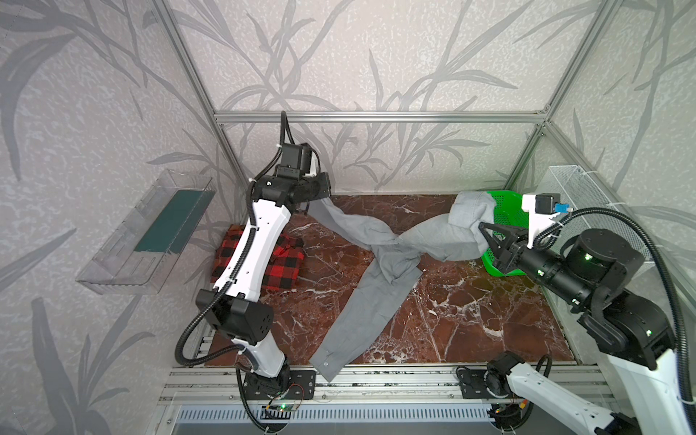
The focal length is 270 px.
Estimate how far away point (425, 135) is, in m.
1.06
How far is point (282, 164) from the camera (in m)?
0.57
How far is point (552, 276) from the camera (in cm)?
42.6
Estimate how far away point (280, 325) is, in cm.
87.1
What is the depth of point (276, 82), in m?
0.90
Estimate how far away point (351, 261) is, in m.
1.03
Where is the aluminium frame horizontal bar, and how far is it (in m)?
(219, 115), 0.964 m
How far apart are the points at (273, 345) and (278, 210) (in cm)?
31.9
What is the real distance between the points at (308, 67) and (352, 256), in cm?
67.5
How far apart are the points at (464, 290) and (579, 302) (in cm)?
56.3
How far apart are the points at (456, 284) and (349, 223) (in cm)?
46.5
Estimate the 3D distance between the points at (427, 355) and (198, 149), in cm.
101.4
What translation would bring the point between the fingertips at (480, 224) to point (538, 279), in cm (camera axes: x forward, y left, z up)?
-10.1, -5.3, -9.0
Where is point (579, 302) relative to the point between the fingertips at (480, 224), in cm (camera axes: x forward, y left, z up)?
-14.7, -8.5, -11.3
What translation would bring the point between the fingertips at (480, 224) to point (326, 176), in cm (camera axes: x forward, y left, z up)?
13.7, 33.9, 12.0
